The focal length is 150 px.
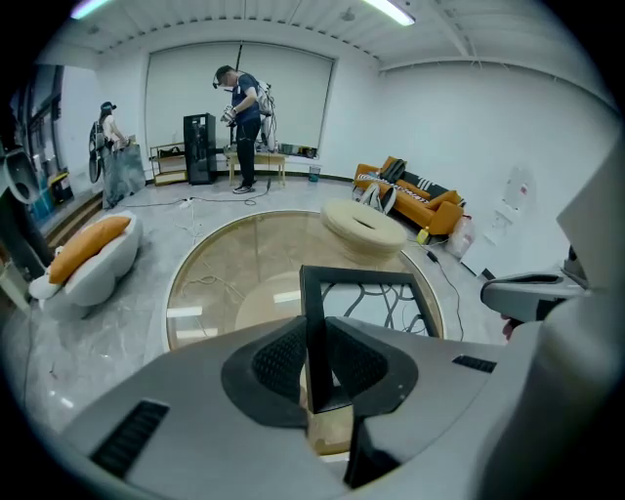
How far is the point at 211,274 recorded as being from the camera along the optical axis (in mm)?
348

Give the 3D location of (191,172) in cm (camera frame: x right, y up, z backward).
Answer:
(-191.7, 115.2, -180.1)

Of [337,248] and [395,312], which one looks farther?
[337,248]

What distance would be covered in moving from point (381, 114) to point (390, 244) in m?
3.80

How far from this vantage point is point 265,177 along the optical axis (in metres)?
2.69

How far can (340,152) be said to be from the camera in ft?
9.95

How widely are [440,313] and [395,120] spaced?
11.514ft

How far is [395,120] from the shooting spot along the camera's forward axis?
2182 mm

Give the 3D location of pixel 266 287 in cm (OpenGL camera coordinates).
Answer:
(-18.2, -16.4, -54.3)

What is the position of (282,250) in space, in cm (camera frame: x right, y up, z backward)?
(-12.0, -2.1, -56.9)

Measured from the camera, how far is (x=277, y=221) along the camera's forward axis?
521mm

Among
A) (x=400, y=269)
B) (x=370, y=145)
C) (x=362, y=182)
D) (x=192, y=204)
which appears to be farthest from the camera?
(x=370, y=145)

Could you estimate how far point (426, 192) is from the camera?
178.1 cm

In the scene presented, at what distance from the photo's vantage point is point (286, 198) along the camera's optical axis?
189.9 cm

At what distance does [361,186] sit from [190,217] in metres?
2.58

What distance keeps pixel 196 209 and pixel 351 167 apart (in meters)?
3.33

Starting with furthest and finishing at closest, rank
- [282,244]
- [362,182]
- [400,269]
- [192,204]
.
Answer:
[362,182]
[192,204]
[282,244]
[400,269]

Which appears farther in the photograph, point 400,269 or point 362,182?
point 362,182

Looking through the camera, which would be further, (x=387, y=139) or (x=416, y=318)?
(x=387, y=139)

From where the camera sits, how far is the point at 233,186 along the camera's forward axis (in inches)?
81.03

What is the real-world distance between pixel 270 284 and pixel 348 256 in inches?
13.90

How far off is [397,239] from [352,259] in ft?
0.38

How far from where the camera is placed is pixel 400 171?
2.19 m
